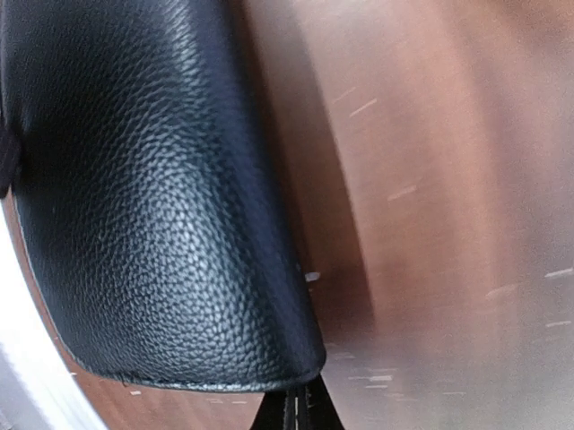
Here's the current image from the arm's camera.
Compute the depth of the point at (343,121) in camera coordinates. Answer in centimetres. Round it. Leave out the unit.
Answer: 8
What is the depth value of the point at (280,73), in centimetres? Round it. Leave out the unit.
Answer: 9
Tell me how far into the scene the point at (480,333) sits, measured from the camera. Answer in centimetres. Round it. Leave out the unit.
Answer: 9
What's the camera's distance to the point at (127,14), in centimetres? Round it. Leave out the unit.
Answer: 6
